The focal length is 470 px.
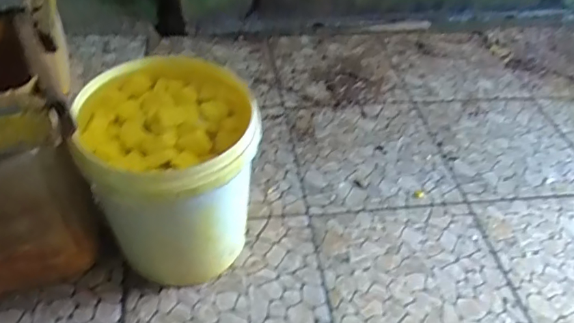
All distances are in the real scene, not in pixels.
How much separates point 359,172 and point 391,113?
0.910 feet

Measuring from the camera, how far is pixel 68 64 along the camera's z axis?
51.03 inches

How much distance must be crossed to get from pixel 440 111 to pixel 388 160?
28.6 cm

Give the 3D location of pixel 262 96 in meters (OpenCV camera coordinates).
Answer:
(-0.074, -0.192, 1.385)

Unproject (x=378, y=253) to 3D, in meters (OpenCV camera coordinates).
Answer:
(0.200, 0.200, 1.016)

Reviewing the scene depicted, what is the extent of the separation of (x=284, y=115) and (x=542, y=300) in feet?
2.508

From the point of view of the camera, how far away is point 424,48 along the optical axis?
5.243 ft

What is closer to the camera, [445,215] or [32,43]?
[32,43]

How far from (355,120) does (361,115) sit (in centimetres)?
2.4

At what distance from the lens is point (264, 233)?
1.023m

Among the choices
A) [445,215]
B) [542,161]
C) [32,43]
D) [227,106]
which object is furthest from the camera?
[542,161]

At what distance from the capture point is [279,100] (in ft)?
4.405

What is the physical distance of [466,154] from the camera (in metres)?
1.260

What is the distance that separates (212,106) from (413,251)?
0.536m

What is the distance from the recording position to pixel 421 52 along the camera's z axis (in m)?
1.585

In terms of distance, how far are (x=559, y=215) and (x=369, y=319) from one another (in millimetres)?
570

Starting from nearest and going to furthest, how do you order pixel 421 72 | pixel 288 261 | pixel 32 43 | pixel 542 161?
pixel 32 43 → pixel 288 261 → pixel 542 161 → pixel 421 72

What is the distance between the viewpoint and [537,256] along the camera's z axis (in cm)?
103.7

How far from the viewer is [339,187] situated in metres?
1.152

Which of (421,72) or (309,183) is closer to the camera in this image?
(309,183)

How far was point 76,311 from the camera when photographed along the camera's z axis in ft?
2.902

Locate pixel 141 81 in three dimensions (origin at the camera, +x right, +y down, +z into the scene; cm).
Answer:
(-27.1, -15.0, 86.8)

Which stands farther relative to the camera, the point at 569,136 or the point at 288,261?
the point at 569,136
